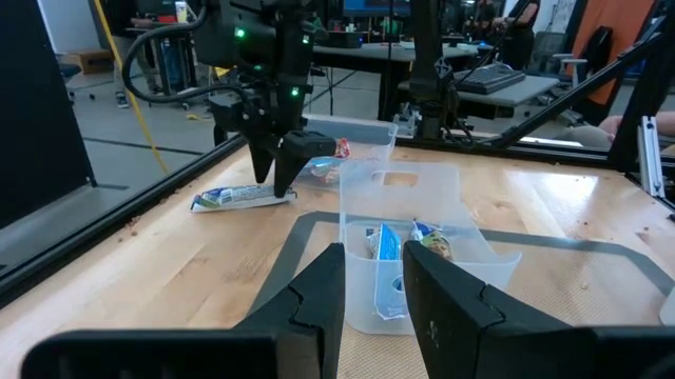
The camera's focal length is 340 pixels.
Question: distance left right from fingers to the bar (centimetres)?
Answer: left: 14.3 cm

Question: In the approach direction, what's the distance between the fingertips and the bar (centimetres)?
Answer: 32.5 cm

